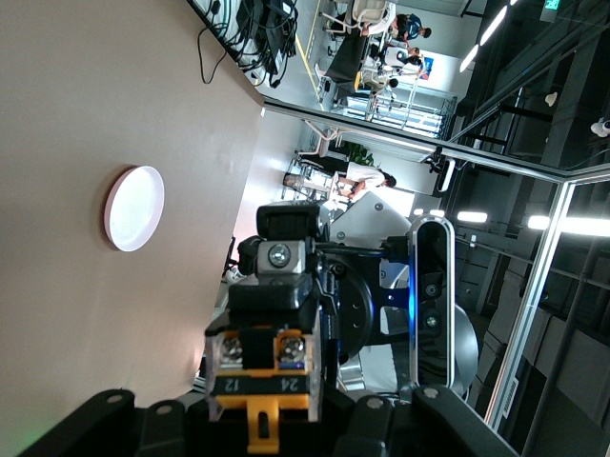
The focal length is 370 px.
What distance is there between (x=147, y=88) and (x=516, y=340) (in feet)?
4.59

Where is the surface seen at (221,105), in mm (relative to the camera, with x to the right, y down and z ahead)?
(-252, -373, 1076)

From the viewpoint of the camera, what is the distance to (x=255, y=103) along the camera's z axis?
1.35 meters

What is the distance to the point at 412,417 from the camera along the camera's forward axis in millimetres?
106

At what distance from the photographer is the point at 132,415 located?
0.10 meters

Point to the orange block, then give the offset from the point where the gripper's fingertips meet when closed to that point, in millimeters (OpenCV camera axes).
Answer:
(259,381), offset (-3, -22, -66)

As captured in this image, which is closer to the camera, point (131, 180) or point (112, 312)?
point (131, 180)

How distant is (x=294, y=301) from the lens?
0.13 metres

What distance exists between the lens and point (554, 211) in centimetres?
131.3

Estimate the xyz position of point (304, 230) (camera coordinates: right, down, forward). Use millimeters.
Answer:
(-2, -1, 182)

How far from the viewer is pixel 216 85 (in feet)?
3.34

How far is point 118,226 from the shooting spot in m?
0.74

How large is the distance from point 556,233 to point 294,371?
4.914 feet

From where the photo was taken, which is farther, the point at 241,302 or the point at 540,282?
the point at 540,282

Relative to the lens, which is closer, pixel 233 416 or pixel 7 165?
pixel 233 416

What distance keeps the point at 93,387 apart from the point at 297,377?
904mm

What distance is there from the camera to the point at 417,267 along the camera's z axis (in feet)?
0.82

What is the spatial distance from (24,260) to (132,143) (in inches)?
11.59
